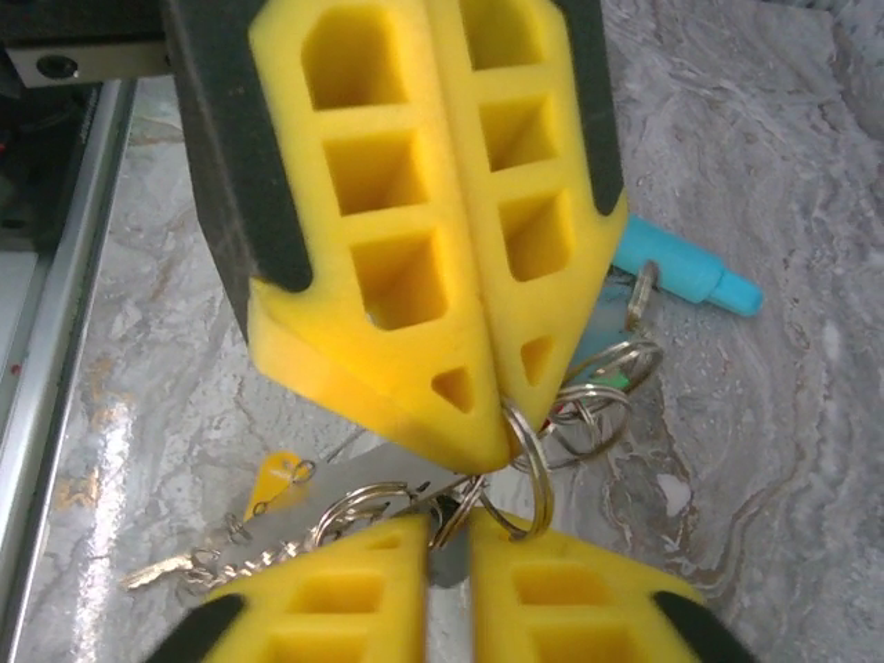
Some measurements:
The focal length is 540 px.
**Using a heat-style depth colormap where near is light and far is dark, would the teal tube at (x=687, y=271) or the keys at (x=165, y=568) be the darker patch? Answer the teal tube at (x=687, y=271) or the keys at (x=165, y=568).**
The teal tube.

**As a shutter curtain closes across the frame starting from the left, which is hidden last, the teal tube at (x=687, y=271) or the keys at (x=165, y=568)?**
The teal tube.

**Which side of the teal tube at (x=687, y=271), left or right in the camera view, faces away from the keys at (x=165, y=568)?**
Right.

**Cutting a taut straight cable from the camera to each object, which object, the keys at (x=165, y=568) or the teal tube at (x=687, y=271), gets the longer cable?**
The teal tube.

